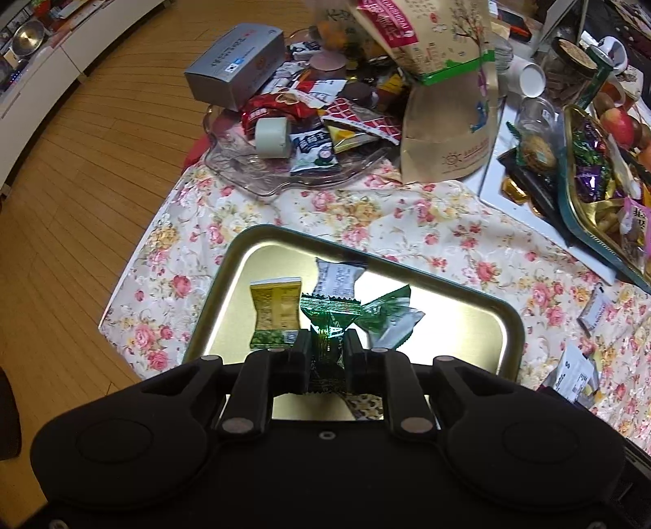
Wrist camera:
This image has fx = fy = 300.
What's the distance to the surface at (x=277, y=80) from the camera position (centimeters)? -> about 35.4cm
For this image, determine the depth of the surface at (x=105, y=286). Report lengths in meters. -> about 0.632m
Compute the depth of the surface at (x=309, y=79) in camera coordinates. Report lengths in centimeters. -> about 34.5cm
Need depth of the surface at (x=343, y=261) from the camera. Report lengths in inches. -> about 11.6in
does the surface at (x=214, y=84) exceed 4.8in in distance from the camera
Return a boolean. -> true
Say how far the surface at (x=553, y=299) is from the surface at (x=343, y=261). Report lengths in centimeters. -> about 24.4cm
